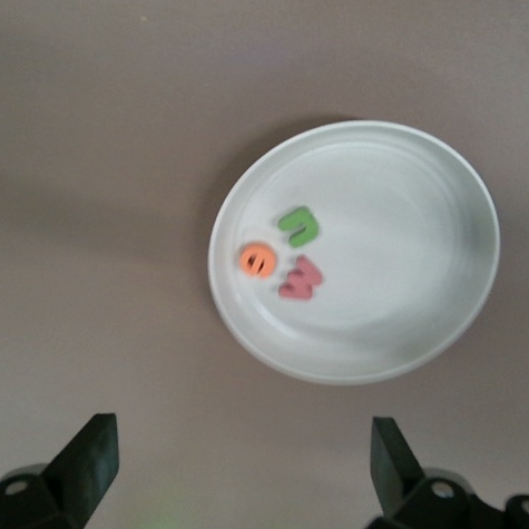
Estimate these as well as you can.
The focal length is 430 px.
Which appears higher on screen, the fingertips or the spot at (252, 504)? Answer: The fingertips
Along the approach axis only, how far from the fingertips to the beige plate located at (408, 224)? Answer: 14.7 cm
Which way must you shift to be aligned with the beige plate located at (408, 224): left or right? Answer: Right
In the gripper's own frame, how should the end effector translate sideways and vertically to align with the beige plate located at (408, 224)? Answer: 10.4 cm right / 7.4 cm up
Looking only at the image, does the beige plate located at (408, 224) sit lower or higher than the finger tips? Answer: Higher
